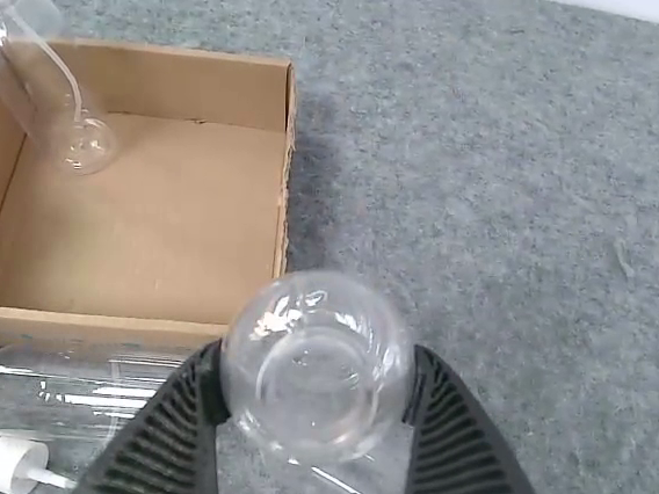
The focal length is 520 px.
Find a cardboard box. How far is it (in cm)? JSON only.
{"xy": [145, 252], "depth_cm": 31.1}
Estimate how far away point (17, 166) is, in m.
0.32
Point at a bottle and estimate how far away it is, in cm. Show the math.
Pixel: (26, 393)
Opposite edges: (68, 438), (73, 349)
Apparent span = √((73 - 68)² + (438 - 349)²) = 89 px
Actual span ≈ 4.5 cm
Distance = focal length × actual span / apparent span = 520 × 4.5 / 89 = 26.3 cm
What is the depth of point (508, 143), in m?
0.38
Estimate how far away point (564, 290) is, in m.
0.34
